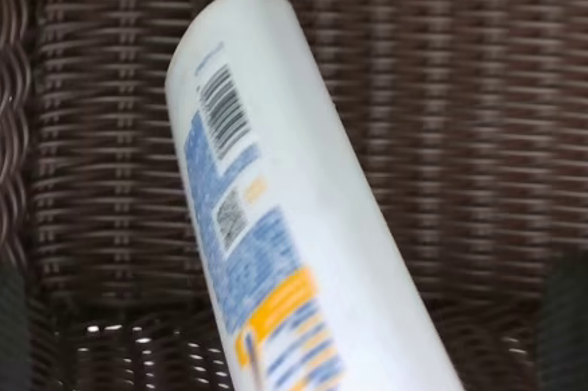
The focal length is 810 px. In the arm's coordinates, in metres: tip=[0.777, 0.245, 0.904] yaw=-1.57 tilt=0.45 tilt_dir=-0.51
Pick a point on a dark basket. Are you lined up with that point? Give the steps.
Dark basket: at (32, 28)
Going straight down, the gripper lands at: (159, 169)
Error right in the picture ≈ -0.041 m
Error up in the picture ≈ 0.049 m
Picture right, in the arm's axes = (cos(yaw), sin(yaw)) = (cos(-1.57), sin(-1.57)) = (0.001, -1.000)
Picture up, in the arm's axes = (-sin(yaw), cos(yaw)) = (1.000, 0.001)
Move = error right * picture right + error up * picture up = -0.041 * (0.001, -1.000) + 0.049 * (1.000, 0.001) = (0.049, 0.041) m
Target = tip + move = (0.777, 0.245) + (0.049, 0.041) = (0.826, 0.286) m
Length of the move = sqrt(0.049^2 + 0.041^2) = 0.064 m
Lined up (within 0.02 m)? 0.064 >= 0.02, so no
